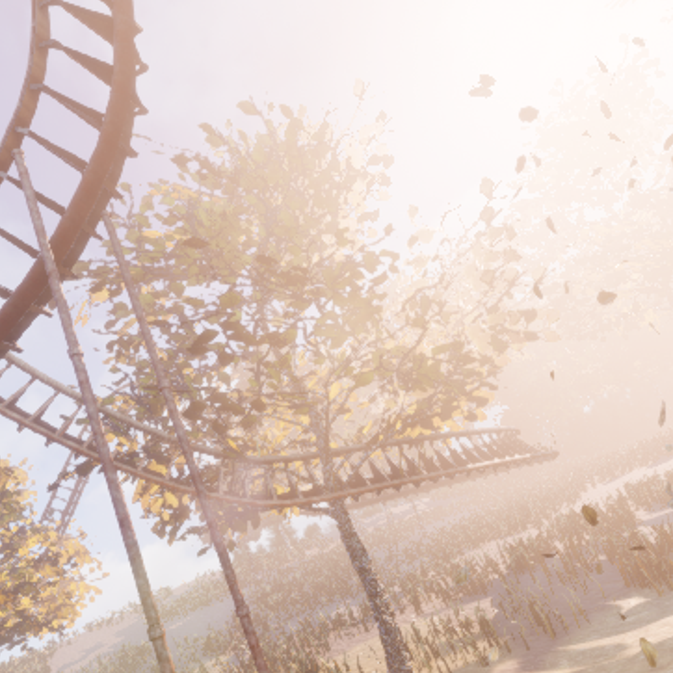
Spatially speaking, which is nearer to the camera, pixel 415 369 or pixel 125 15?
pixel 125 15

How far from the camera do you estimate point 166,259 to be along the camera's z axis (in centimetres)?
1939

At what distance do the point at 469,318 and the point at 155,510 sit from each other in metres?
12.0

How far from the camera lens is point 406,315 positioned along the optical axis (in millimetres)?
18829

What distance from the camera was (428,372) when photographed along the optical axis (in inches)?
703

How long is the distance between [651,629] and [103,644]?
51.5 m

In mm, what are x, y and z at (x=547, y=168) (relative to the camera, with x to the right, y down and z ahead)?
(15030, -11776, 46018)

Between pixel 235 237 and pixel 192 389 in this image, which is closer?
pixel 192 389

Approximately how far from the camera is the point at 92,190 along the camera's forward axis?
10434 mm

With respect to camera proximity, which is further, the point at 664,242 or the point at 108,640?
the point at 108,640

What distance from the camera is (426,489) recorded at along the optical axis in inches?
1598

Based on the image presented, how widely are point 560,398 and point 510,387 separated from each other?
6.51 metres

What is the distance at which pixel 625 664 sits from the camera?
12.6 metres

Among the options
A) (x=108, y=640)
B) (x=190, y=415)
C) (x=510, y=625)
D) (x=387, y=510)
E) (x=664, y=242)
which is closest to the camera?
(x=190, y=415)

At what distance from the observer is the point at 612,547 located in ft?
73.4

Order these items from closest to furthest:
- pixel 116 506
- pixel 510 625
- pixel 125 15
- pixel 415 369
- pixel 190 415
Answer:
1. pixel 116 506
2. pixel 125 15
3. pixel 190 415
4. pixel 415 369
5. pixel 510 625

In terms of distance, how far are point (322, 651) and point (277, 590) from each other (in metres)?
20.5

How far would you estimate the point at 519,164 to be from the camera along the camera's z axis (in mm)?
9802

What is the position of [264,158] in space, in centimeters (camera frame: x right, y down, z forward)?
(-251, -587, 2090)

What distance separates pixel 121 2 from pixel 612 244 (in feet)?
115

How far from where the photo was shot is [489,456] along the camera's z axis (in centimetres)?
2586

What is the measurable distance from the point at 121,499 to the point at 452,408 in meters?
17.3

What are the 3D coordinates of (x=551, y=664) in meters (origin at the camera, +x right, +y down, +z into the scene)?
(5.64, 8.70, 15.18)
